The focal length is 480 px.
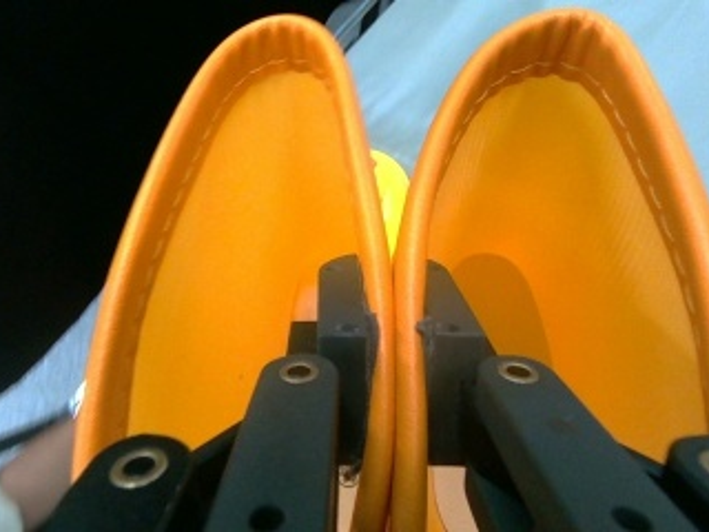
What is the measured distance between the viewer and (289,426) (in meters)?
0.060

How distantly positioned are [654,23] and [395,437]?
27.70 inches

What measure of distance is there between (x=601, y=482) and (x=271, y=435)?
0.037 meters

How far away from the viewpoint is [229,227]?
19.4cm

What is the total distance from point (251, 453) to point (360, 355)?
0.028m

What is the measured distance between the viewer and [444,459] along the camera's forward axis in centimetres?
8.0

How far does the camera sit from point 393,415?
8.2 cm

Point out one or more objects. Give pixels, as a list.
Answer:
- boot tops (391,291)

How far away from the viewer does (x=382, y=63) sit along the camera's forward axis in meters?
0.750

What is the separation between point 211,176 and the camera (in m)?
0.193

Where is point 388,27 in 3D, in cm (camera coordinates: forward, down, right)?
(78.3, -38.8, 5.5)

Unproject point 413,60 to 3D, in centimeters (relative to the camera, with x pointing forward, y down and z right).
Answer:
(72.7, -30.9, 8.8)

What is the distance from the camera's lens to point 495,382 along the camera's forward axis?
0.068 m

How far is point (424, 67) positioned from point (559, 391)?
720 mm

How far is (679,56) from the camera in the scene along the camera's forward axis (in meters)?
0.562
